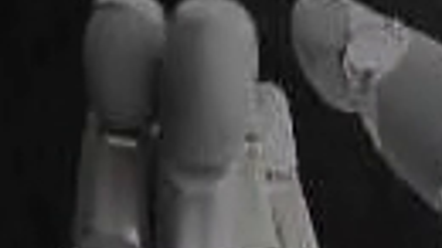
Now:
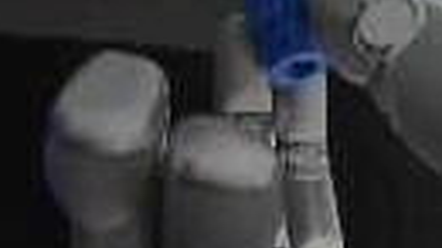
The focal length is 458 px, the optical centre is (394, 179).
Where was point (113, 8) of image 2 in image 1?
out of view
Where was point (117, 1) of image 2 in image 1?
out of view
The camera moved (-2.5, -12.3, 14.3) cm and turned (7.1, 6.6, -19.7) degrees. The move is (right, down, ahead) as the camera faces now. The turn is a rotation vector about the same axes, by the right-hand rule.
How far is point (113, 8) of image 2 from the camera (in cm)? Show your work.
Same point in image 1: out of view, so can't triangulate
Depth by eye ~ 18.7 cm
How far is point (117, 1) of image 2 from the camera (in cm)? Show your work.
Same point in image 1: out of view, so can't triangulate
Depth by eye ~ 18.2 cm
